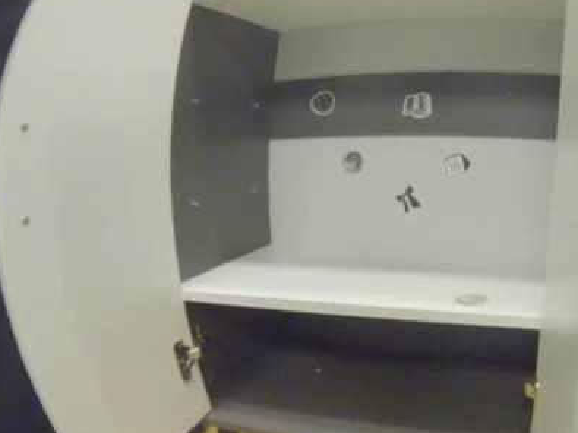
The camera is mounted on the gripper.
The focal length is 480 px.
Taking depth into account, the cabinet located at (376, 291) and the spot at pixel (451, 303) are nine centimetres apart.
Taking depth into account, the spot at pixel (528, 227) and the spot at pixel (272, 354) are fifty centimetres apart.
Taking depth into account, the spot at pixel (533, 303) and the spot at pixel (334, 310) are twenty-two centimetres apart.
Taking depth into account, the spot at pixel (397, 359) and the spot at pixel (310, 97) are fifty-two centimetres apart.
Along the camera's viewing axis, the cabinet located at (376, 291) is fifty-three centimetres out.
